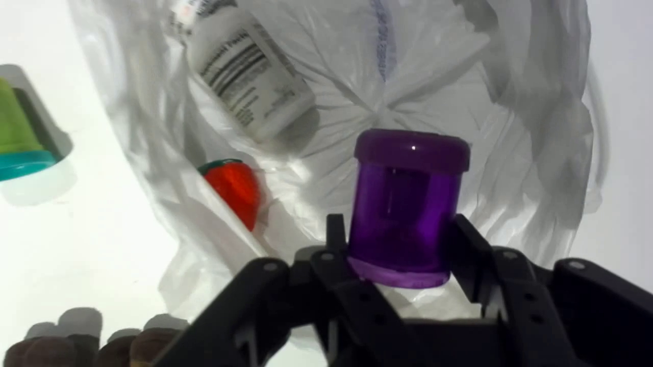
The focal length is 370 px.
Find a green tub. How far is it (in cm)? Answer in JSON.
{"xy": [17, 122], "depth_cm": 21.1}
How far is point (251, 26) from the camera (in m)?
0.194
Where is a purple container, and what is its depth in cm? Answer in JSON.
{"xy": [405, 204], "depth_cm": 14.0}
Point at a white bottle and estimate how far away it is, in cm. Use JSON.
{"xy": [252, 82], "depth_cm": 19.7}
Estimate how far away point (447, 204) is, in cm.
14.2
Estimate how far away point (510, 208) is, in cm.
24.4
